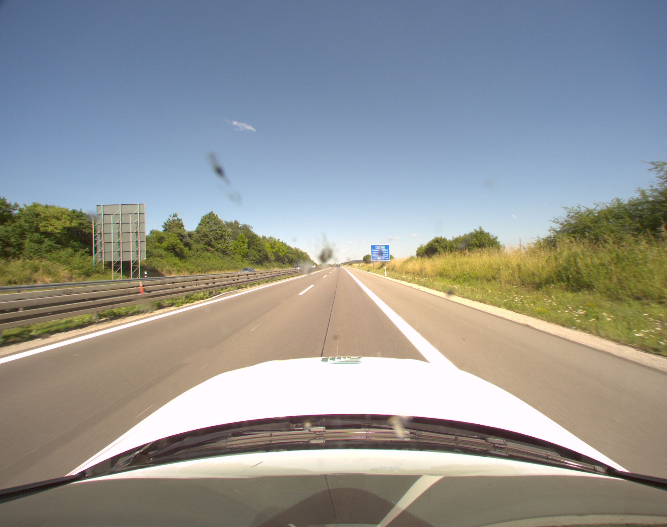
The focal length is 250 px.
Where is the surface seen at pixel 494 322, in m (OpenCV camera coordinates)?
(3.84, 1.46, 6.11)

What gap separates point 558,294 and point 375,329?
7.16 meters

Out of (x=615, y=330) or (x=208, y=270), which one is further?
(x=208, y=270)

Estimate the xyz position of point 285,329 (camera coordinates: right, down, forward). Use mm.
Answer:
(-1253, 1585, 5912)

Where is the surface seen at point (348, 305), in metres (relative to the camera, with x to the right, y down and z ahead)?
(0.39, 1.56, 9.10)

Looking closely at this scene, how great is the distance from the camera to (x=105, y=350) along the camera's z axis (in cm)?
468

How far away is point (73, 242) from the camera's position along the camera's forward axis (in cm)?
2665

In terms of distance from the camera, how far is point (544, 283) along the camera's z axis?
943cm

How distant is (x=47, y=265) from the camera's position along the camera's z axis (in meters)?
20.7

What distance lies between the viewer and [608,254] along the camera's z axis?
7.92 metres

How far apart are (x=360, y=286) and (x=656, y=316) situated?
1201 centimetres

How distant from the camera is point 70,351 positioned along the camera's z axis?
182 inches

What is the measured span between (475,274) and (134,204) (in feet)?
108

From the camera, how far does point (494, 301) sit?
9.21 metres

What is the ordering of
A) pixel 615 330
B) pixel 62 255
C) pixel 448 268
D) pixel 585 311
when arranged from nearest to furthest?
1. pixel 615 330
2. pixel 585 311
3. pixel 448 268
4. pixel 62 255

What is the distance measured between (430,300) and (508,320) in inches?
141

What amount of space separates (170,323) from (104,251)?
2842 centimetres

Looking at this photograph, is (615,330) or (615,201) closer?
(615,330)

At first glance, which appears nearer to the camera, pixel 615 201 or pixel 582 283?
pixel 582 283

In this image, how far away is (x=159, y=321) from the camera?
7142mm

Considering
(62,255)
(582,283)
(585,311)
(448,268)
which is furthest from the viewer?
(62,255)

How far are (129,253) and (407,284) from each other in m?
28.9

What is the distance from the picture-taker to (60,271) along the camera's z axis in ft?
71.6
